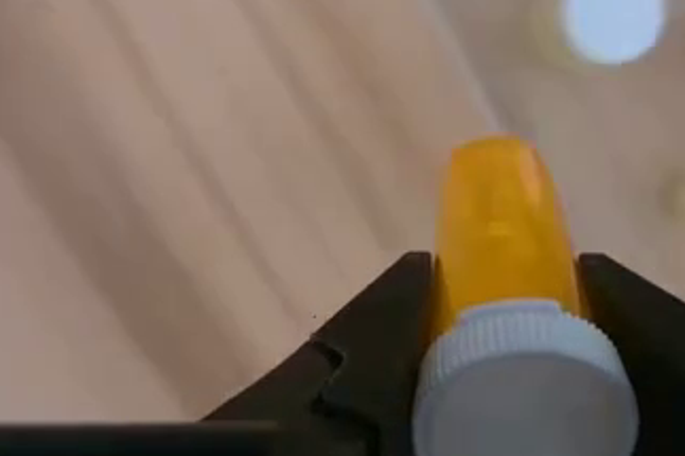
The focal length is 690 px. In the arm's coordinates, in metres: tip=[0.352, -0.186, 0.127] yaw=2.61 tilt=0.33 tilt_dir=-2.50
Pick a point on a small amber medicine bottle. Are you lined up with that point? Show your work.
Small amber medicine bottle: at (501, 219)
Where the gripper would land: (514, 275)
Error right in the image ≈ -0.003 m
Error up in the image ≈ 0.010 m
Image right, in the arm's axes = (cos(yaw), sin(yaw)) = (cos(2.61), sin(2.61)) = (-0.862, 0.507)
Image up, in the arm's axes = (-sin(yaw), cos(yaw)) = (-0.507, -0.862)
Move = error right · image right + error up · image up = -0.003 · (-0.862, 0.507) + 0.010 · (-0.507, -0.862) = (-0.002, -0.010) m
Goal = tip + move = (0.352, -0.186) + (-0.002, -0.010) = (0.350, -0.196) m
Length of the move = √((-0.002)² + (-0.010)²) = 0.010 m
Lined up (within 0.02 m)? 0.010 < 0.02, so yes
